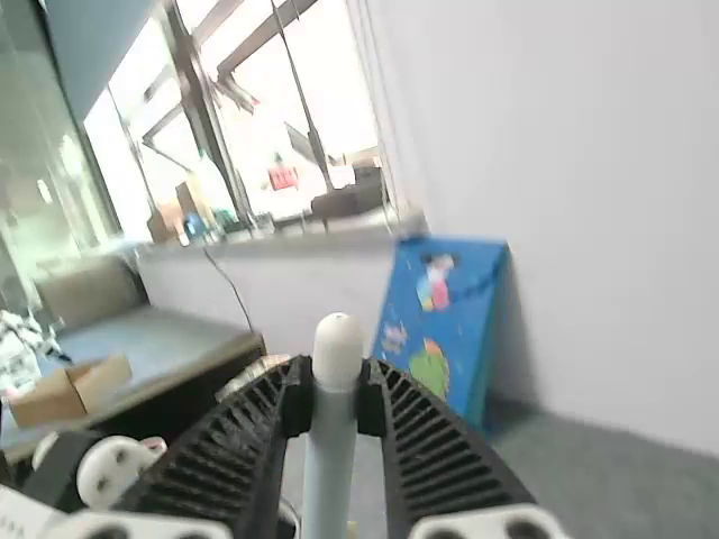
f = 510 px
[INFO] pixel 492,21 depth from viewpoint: 53.7 centimeters
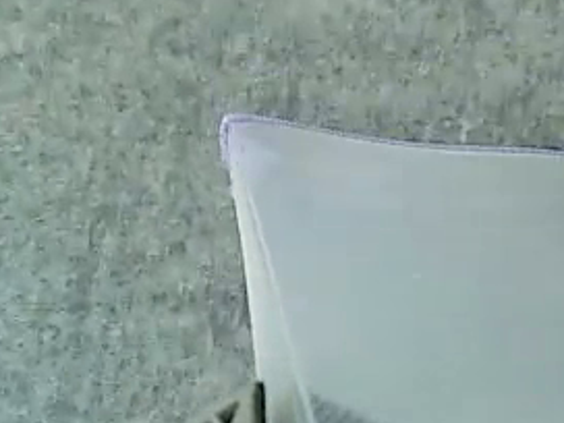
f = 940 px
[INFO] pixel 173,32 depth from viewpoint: 25.4 centimeters
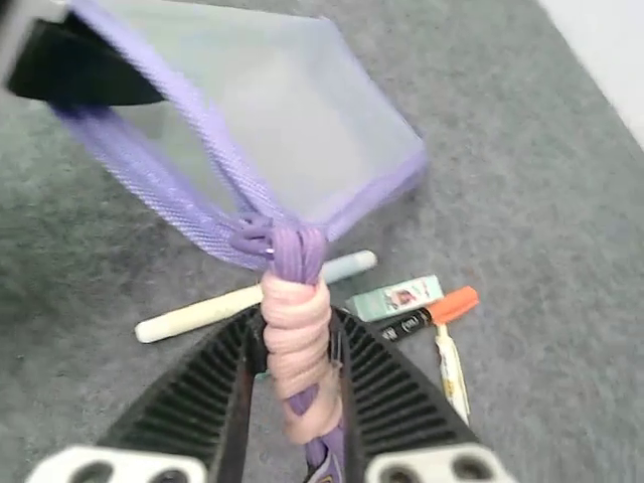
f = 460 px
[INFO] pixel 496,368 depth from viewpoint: 29.8 centimeters
